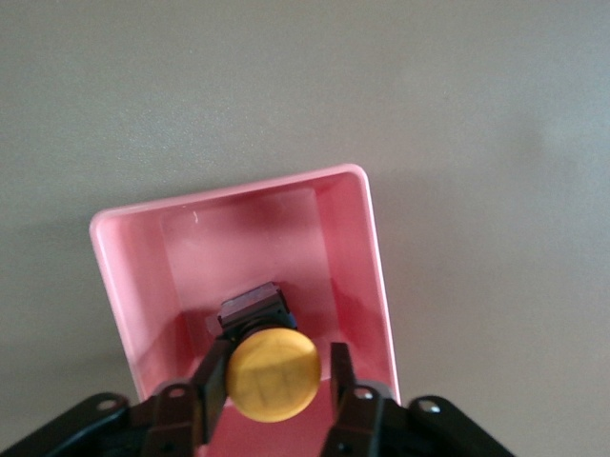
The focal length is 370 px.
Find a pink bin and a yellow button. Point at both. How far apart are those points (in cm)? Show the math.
Pink bin: at (176, 256), depth ≈ 21.1 cm
Yellow button: at (272, 376), depth ≈ 14.6 cm
Difference in the image plane ≈ 7.4 cm
Depth difference = 21.1 - 14.6 = 6.5 cm
Straight-line distance = sqrt(difference in the image plane^2 + depth difference^2) = sqrt(7.4^2 + 6.5^2) = 9.8 cm
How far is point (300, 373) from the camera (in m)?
0.148
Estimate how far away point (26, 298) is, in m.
0.200
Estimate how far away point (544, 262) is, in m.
0.260
